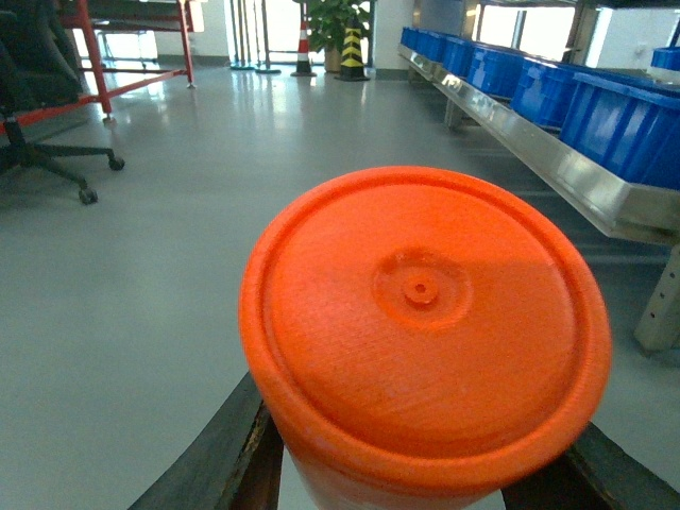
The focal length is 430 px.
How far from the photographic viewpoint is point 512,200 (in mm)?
68

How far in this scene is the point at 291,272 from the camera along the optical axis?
6.3 cm

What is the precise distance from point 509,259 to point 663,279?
100.1 cm

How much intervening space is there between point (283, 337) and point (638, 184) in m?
0.930

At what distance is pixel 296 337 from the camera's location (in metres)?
0.061

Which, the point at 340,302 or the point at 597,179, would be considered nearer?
the point at 340,302

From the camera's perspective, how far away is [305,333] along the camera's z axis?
6.1 centimetres

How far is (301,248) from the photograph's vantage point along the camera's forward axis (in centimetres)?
6.5

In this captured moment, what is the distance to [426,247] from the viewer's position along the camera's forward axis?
0.065m

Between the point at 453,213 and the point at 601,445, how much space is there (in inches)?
1.74

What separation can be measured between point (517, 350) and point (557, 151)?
44.17 inches

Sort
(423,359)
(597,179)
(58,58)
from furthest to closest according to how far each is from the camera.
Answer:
(58,58), (597,179), (423,359)

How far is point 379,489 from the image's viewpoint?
6.0 centimetres

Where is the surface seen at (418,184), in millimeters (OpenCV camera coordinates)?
(11, -13, 69)

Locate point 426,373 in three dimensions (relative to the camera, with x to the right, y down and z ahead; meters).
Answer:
(0.011, 0.015, 0.060)

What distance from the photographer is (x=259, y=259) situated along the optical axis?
64 mm

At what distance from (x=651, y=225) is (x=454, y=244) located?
3.083ft

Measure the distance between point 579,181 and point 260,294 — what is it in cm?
103.5

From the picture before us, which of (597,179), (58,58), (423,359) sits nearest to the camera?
(423,359)

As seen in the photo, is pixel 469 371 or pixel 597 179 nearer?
pixel 469 371

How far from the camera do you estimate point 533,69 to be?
50.76 inches

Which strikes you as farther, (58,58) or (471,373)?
(58,58)

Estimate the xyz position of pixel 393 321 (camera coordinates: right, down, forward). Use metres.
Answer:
(0.007, 0.008, 0.062)
